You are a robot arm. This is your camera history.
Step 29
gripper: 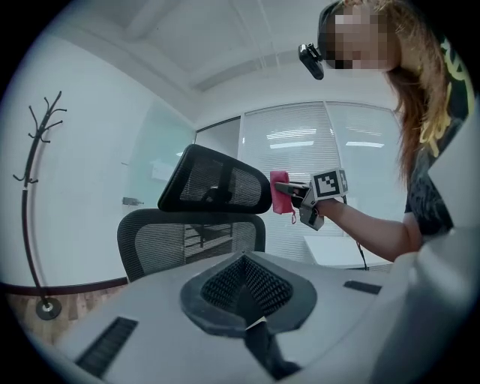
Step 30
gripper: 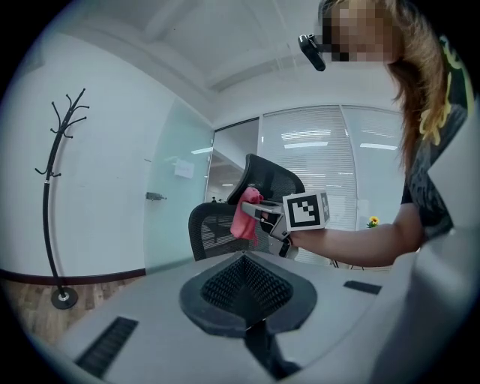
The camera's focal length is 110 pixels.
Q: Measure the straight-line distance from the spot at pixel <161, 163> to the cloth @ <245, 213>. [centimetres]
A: 139.2
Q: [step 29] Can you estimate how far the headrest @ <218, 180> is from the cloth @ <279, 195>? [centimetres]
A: 19.0
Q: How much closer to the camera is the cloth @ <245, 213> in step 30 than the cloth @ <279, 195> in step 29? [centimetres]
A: 6.4
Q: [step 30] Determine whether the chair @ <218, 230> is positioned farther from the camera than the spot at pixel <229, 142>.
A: no
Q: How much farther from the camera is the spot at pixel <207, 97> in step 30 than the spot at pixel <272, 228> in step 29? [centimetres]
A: 77.3
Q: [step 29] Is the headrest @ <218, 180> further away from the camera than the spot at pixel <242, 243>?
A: no
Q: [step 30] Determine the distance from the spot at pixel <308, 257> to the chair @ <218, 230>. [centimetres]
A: 115.4
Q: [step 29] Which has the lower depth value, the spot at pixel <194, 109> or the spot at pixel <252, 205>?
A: spot at pixel <252, 205>
